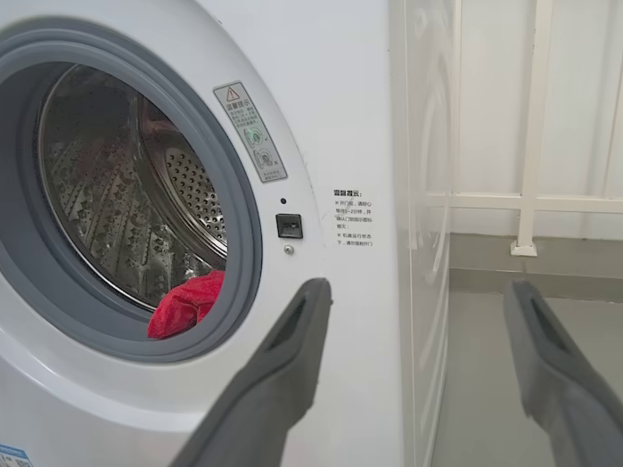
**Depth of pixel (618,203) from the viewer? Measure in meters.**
1.087 meters

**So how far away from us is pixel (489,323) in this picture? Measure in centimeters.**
101.7 centimeters

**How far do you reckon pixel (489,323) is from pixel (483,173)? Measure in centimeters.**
48.1 centimeters

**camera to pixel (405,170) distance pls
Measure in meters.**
0.349 meters

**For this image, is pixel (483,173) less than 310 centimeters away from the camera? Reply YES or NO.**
YES

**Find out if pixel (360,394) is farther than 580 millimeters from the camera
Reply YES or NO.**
NO

